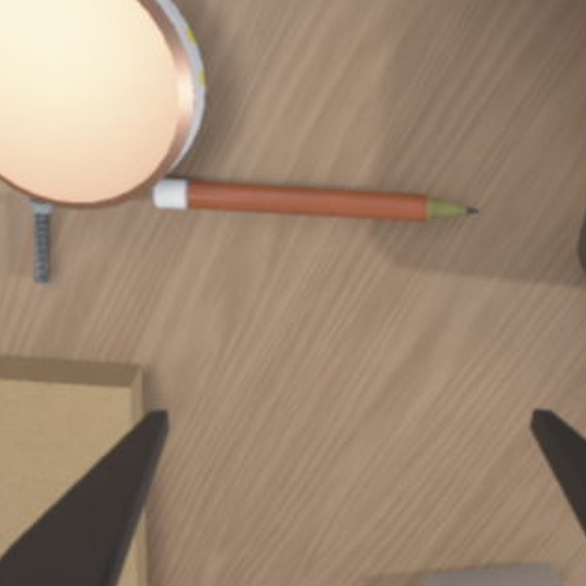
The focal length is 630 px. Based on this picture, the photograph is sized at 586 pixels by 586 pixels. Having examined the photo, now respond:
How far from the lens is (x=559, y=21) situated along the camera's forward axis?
0.771 feet

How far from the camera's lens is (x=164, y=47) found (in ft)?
0.688

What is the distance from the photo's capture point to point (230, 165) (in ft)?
0.853

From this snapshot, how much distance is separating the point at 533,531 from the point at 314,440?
0.136 metres

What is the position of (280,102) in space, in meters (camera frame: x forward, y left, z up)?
(0.250, 0.004, 0.075)

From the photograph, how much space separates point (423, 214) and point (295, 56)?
7.9cm

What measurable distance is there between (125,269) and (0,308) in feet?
0.196

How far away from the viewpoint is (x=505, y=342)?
290 millimetres

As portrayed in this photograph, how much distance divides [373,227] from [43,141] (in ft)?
0.429

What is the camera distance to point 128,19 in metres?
0.207

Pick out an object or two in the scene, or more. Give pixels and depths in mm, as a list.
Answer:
- can (69, 75): 214 mm
- bolt (41, 240): 267 mm
- marker (303, 201): 254 mm

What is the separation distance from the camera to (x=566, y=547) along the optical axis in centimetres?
34.1

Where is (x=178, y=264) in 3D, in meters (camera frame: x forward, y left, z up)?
(0.278, 0.049, 0.012)

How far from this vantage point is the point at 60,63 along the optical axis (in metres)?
0.213

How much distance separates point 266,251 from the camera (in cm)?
27.4
